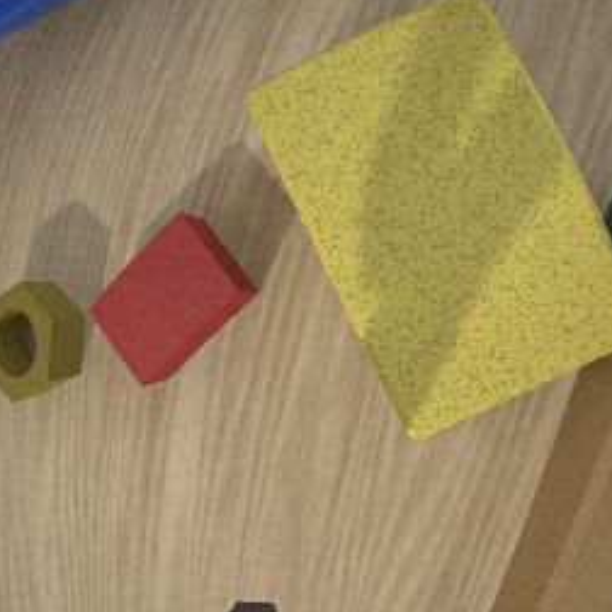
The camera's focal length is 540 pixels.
* **the spot at (142, 54) depth (from camera):** 16.2 cm
* **estimated 3D distance, the nut at (13, 346) to the sponge at (448, 212):** 14.3 cm
* **the spot at (557, 6) depth:** 13.0 cm
* **the sponge at (448, 212) range from camera:** 10.8 cm
* **nearer to lens (the nut at (13, 346) / the block at (171, 299)):** The block
* **distance the spot at (552, 486) to the block at (171, 299):** 10.9 cm
